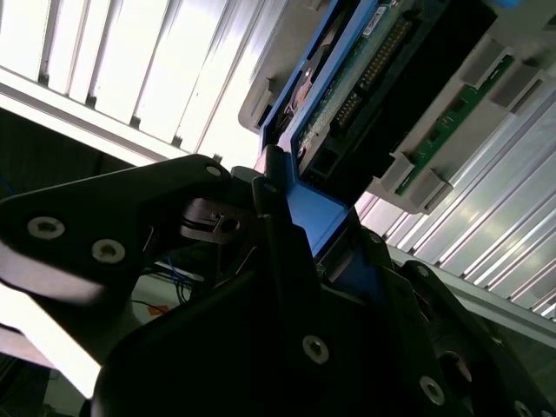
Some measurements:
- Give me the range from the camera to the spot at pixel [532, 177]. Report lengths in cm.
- 33.8 cm.
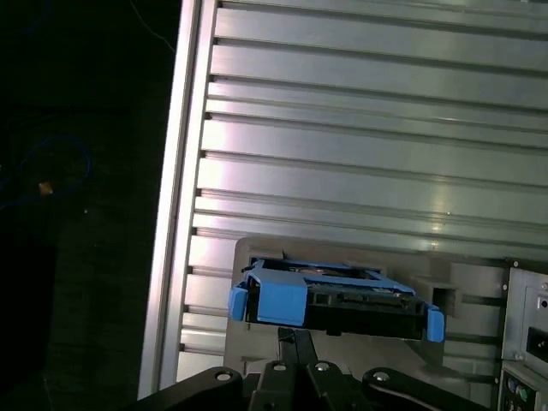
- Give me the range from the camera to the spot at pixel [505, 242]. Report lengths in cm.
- 34.5 cm.
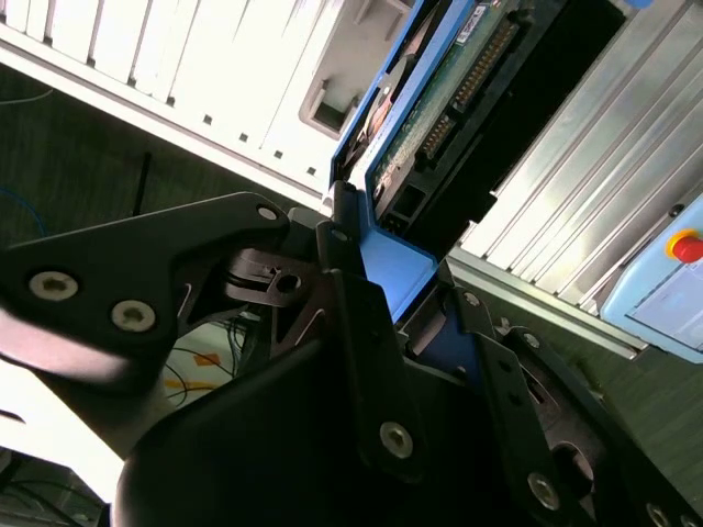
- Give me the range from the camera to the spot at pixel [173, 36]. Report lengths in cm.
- 40.9 cm.
